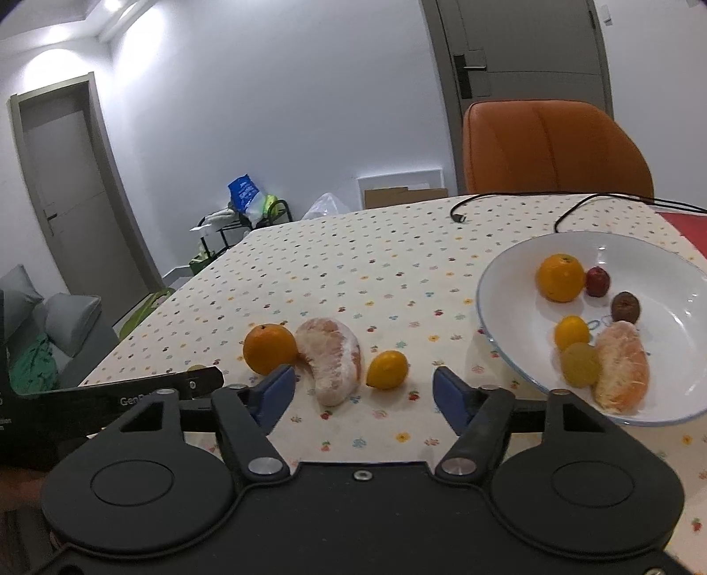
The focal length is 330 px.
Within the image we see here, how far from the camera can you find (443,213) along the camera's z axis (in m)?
0.461

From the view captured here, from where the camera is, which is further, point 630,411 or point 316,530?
point 630,411

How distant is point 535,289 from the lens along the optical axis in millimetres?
242

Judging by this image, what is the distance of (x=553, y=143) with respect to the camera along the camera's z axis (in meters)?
0.561

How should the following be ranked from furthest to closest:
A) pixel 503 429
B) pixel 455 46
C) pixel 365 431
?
pixel 455 46 > pixel 365 431 > pixel 503 429

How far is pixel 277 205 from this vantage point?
1869mm

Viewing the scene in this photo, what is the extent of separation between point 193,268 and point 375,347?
88.10 inches

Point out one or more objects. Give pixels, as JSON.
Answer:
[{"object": "yellow-green fruit", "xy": [196, 367]}]

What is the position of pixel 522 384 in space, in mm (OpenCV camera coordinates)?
(98, 57, 182)

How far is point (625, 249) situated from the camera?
222 millimetres

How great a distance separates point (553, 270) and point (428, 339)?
0.111 metres

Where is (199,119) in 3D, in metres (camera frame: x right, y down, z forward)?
(-1.070, -1.133, 1.747)

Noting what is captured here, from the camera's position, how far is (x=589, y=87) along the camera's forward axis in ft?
3.585

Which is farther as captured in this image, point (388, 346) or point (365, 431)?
point (388, 346)

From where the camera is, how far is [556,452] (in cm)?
5.5

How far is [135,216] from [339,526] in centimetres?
294.4

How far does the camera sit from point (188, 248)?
7.766 feet

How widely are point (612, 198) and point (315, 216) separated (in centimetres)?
146.2
